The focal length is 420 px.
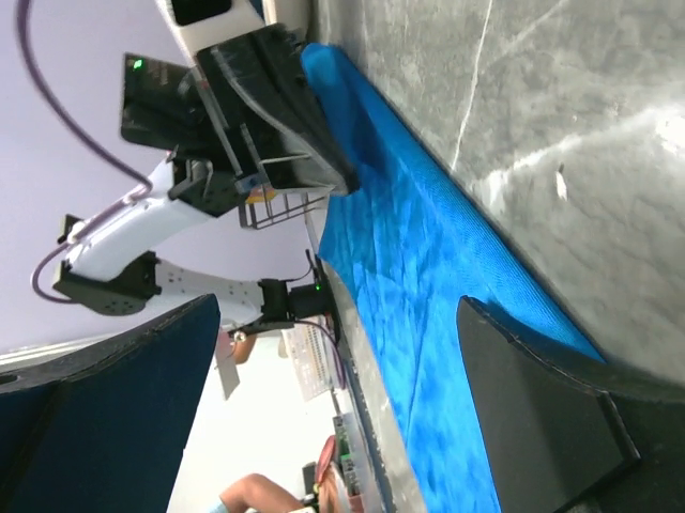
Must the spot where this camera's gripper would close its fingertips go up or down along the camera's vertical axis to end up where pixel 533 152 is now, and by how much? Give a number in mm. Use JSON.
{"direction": "up", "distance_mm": 45}

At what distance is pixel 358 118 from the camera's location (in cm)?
26.2

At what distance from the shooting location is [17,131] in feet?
2.57

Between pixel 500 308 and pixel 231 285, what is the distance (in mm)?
599

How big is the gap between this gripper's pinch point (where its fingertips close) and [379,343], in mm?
210

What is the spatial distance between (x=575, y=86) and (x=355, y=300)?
34.6 cm

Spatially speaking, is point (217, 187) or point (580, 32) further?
point (217, 187)

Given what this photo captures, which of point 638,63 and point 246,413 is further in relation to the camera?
point 246,413

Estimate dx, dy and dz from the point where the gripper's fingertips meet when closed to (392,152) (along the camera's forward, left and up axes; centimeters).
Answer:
(5.2, -2.5, 6.7)

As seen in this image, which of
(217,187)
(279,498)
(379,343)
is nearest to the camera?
(379,343)

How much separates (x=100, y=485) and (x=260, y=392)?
3.00 m

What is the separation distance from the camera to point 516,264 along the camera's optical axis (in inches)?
4.79

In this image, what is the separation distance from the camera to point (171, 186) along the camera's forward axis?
411 mm

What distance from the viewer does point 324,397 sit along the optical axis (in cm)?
130.8

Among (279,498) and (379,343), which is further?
(279,498)

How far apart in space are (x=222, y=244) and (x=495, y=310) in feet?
3.13

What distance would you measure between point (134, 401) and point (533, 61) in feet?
0.40

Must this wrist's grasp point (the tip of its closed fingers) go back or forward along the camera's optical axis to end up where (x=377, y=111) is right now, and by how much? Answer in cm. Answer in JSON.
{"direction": "forward", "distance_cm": 7.1}

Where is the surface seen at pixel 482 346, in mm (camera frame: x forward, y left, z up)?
(123, -39, -27)

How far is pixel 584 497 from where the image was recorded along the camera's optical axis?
0.07 m

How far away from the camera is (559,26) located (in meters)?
0.09

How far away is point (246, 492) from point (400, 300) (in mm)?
1010

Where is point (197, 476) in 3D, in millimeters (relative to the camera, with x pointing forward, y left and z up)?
(2685, 988, -1431)

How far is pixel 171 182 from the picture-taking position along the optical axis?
412mm

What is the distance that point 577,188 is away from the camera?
94 mm

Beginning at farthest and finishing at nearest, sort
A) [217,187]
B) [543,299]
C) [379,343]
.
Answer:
[217,187] → [379,343] → [543,299]

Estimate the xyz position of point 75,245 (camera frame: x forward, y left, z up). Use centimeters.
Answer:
(47.1, 31.1, 1.0)
